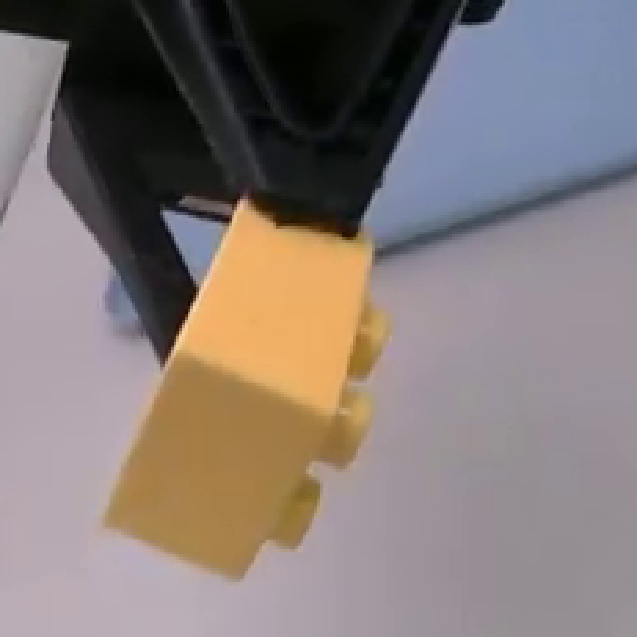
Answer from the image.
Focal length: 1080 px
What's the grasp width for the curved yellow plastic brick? 23 millimetres.
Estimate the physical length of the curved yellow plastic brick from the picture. 43 millimetres.
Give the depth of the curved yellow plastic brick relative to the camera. 114 millimetres.
